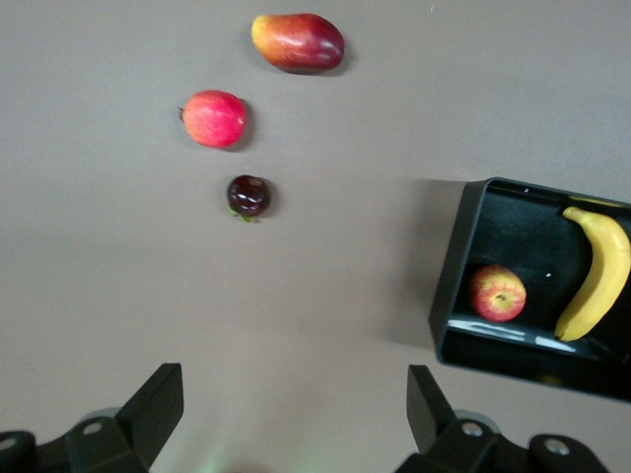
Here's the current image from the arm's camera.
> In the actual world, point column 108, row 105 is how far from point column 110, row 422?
56.6 centimetres
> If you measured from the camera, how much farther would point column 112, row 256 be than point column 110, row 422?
49.1 centimetres
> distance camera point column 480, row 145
52.4 centimetres
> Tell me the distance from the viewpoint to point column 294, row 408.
62.8 centimetres
